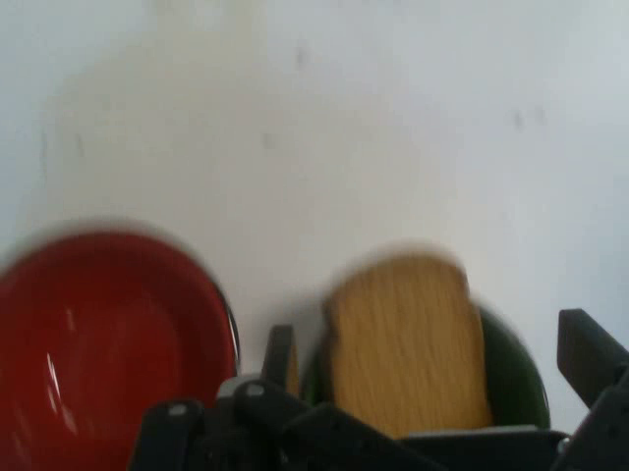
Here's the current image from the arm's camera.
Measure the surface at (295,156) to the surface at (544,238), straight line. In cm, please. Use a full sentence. The surface at (295,156) and the surface at (544,238) are 19.9 cm apart.
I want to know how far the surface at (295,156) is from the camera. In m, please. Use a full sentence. The estimated depth of the surface at (295,156) from the camera is 0.435 m.
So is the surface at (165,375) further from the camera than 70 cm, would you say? Nope.
